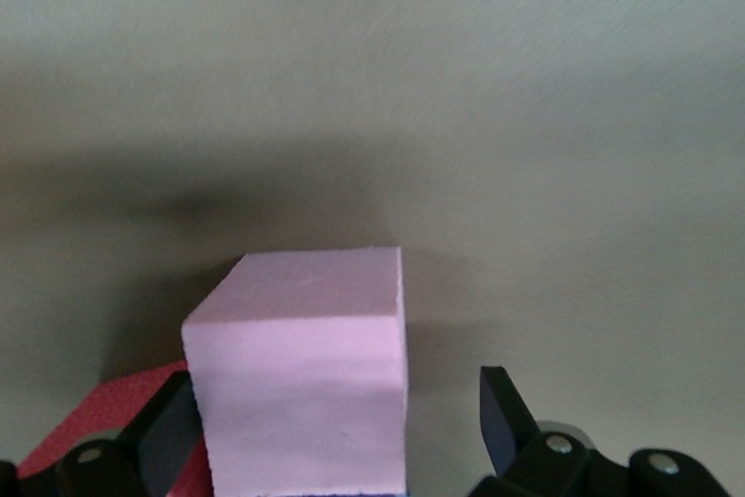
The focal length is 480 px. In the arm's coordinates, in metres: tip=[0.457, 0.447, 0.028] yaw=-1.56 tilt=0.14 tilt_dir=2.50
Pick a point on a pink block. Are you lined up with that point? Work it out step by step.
Pink block: at (302, 379)
Where the gripper would land: (341, 377)
Gap right in the picture ≈ -0.006 m
Gap up in the picture ≈ 0.019 m
Picture right, in the arm's axes = (cos(yaw), sin(yaw)) = (cos(-1.56), sin(-1.56)) = (0.011, -1.000)
Picture up, in the arm's axes = (-sin(yaw), cos(yaw)) = (1.000, 0.011)
Move = gap right × picture right + gap up × picture up = -0.006 × (0.011, -1.000) + 0.019 × (1.000, 0.011) = (0.019, 0.006) m
Target = tip + move = (0.457, 0.447) + (0.019, 0.006) = (0.476, 0.453) m
Distance to move = √(0.019² + 0.006²) = 0.01992 m
Lined up (within 0.02 m)? 0.01992 < 0.02, so yes
